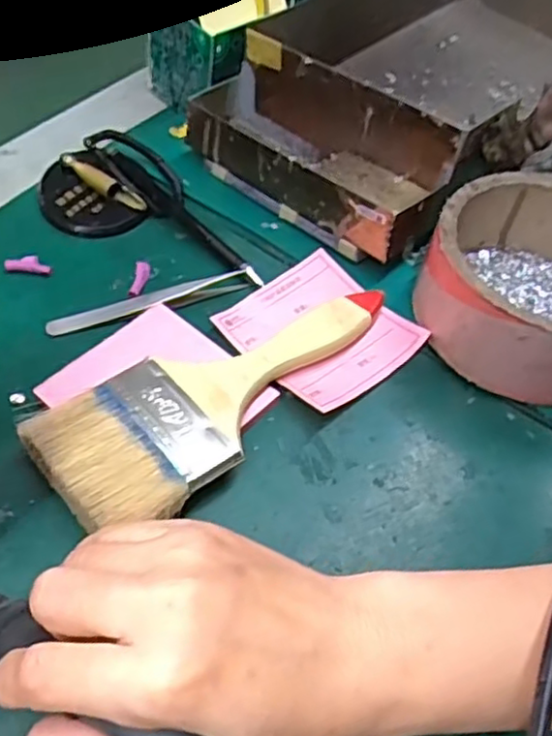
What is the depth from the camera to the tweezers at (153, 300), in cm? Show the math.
Edges: (45, 330), (255, 275)
Real span parallel to the image plane: about 11.8 cm
Span in the image = sqrt((255 - 45)^2 + (330 - 275)^2) = 217 px
Focal length: about 680 px
Depth = focal length * real span / span in the image = 680 * 11.8 / 217 = 37.0 cm
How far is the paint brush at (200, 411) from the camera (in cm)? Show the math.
Edges: (40, 474), (383, 298)
Real span parallel to the image plane: about 18.5 cm
Span in the image = sqrt((383 - 40)^2 + (474 - 298)^2) = 386 px
Depth = focal length * real span / span in the image = 680 * 18.5 / 386 = 32.6 cm
